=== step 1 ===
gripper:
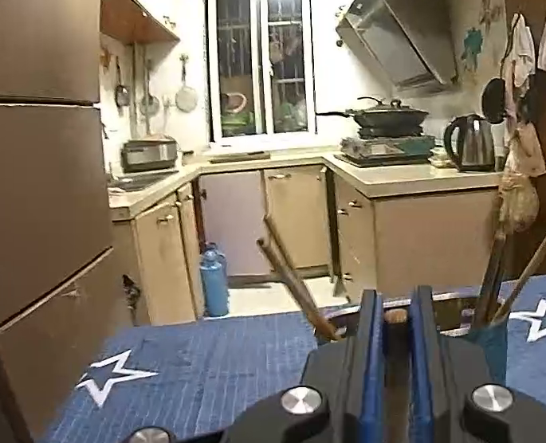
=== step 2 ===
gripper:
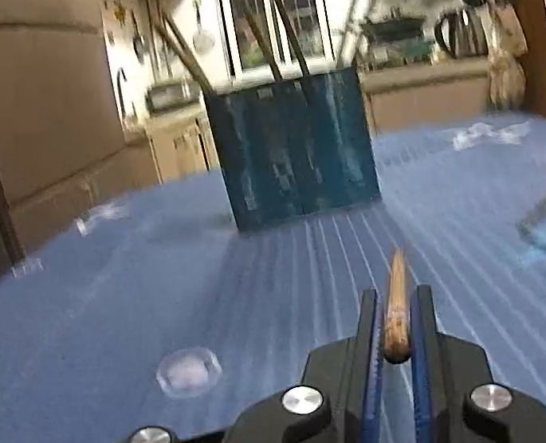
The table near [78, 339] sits 33 cm from the camera.
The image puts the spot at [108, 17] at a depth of 272 cm.
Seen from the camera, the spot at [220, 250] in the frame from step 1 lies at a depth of 307 cm.
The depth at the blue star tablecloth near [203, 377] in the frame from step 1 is 59 cm.
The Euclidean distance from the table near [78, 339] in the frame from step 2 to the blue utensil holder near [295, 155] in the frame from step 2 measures 25 cm.
